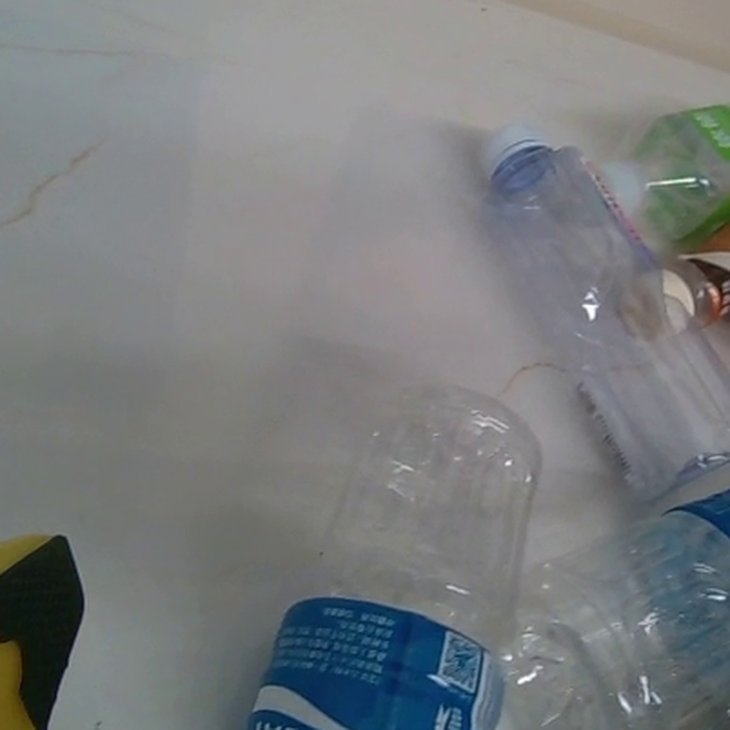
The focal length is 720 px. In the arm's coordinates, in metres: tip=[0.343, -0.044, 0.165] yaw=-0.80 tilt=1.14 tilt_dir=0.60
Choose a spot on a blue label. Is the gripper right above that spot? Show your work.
Blue label: pixel (364, 669)
Going straight down, the gripper lands at: (287, 697)
Error right in the image ≈ 0.016 m
Error up in the image ≈ 0.005 m
Image right, in the arm's axes = (cos(yaw), sin(yaw)) = (cos(-0.80), sin(-0.80)) = (0.697, -0.717)
Image up, in the arm's axes = (-sin(yaw), cos(yaw)) = (0.717, 0.697)
Move = error right × image right + error up × image up = 0.016 × (0.697, -0.717) + 0.005 × (0.717, 0.697) = (0.015, -0.008) m
Target = tip + move = (0.343, -0.044) + (0.015, -0.008) = (0.358, -0.052) m
Length of the move = √(0.015² + (-0.008)²) = 0.017 m
Lined up (within 0.02 m)? 0.017 < 0.02, so yes
